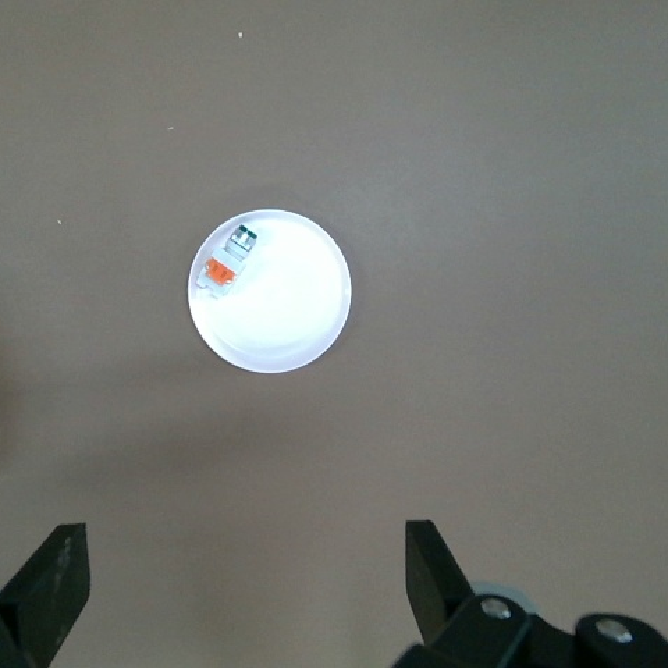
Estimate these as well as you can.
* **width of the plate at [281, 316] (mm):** 184
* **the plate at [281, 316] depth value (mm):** 629
